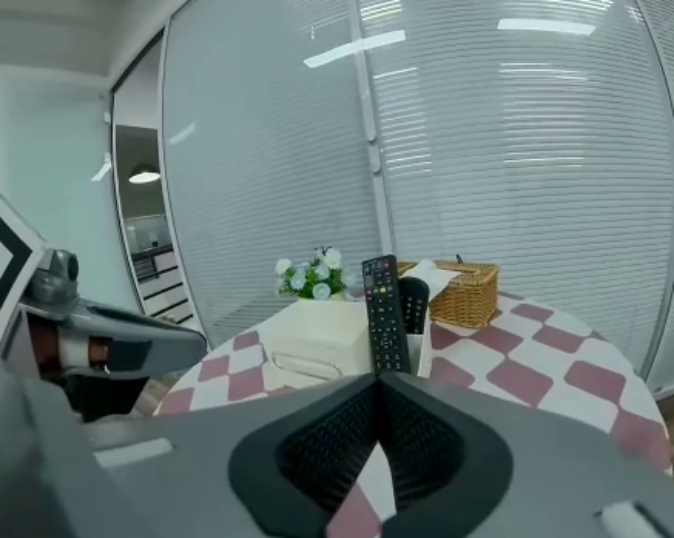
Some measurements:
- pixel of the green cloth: no green cloth in view
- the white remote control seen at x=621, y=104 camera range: not visible
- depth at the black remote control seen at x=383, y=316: 0.286 metres
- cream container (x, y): x=313, y=338
